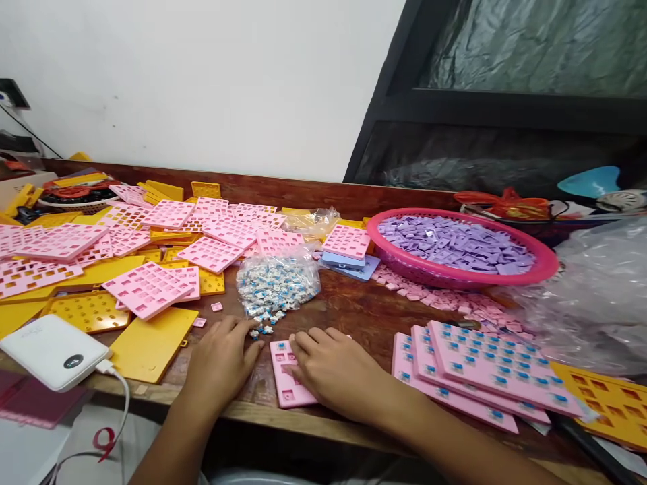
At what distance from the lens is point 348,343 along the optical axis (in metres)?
0.299

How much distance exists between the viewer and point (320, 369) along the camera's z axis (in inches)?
10.17

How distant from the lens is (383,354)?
0.394m

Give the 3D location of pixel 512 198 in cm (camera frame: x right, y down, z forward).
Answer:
(53.2, -17.1, 79.8)

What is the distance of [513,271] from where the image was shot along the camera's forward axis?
0.517 m

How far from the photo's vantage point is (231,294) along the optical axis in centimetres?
41.7

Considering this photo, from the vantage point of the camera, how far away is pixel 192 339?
30.9 cm

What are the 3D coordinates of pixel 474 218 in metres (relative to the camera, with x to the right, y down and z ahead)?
(0.391, -0.087, 0.711)

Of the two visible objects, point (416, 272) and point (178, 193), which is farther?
point (178, 193)

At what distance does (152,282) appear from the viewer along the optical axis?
333mm

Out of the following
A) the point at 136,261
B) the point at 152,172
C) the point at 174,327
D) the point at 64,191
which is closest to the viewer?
the point at 174,327

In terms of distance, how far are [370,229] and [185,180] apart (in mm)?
649

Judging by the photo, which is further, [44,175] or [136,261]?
[44,175]

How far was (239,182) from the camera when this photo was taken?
681 millimetres

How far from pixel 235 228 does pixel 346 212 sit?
0.435 m

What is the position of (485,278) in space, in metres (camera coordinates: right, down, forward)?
(0.293, 0.091, 0.499)

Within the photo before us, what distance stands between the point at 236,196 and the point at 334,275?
500 mm

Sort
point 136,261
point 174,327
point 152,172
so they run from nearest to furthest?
point 174,327 → point 136,261 → point 152,172

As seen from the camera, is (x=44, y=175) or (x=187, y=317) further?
(x=44, y=175)

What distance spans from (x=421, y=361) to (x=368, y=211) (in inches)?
23.93

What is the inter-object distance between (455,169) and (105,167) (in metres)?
1.238

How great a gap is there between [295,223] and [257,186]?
22.2 cm

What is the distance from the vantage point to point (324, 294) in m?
0.481
